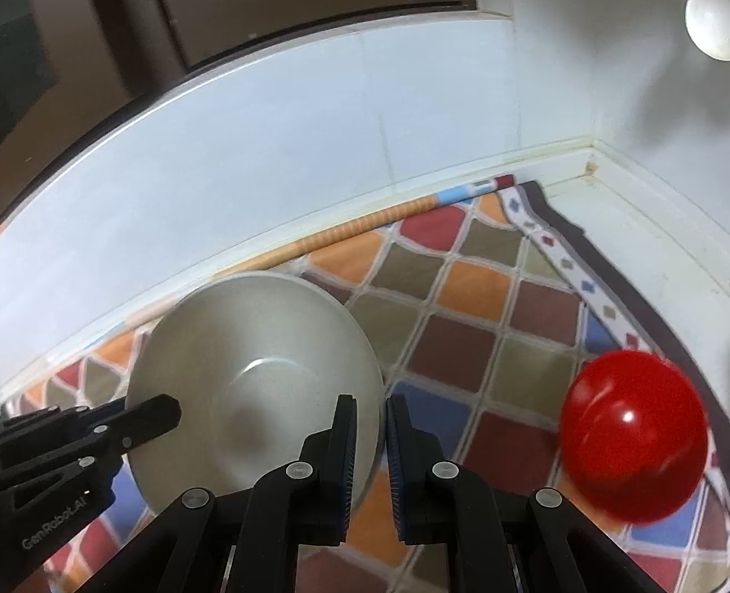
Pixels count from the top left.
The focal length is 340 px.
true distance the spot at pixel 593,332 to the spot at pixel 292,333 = 26 cm
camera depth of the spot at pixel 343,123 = 30 cm
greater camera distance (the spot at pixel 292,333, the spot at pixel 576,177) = The spot at pixel 576,177
